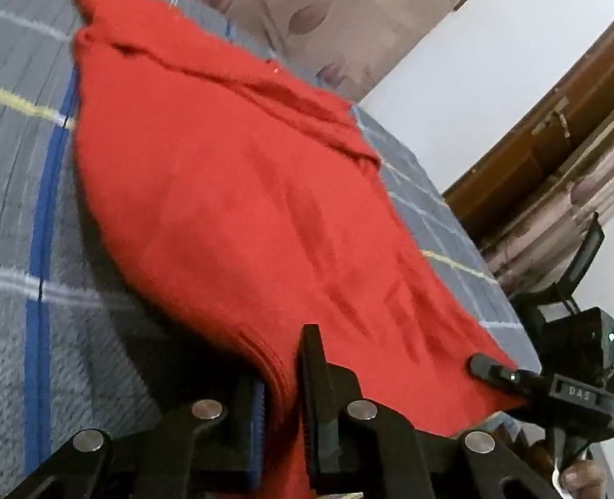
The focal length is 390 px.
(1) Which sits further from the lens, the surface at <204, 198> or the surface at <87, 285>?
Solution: the surface at <204, 198>
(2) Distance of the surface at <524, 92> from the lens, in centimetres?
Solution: 91.0 centimetres
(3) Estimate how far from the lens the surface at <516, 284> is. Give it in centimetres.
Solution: 148.5 centimetres
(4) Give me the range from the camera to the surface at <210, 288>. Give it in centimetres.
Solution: 13.7 centimetres
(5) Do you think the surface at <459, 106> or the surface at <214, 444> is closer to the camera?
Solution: the surface at <214, 444>
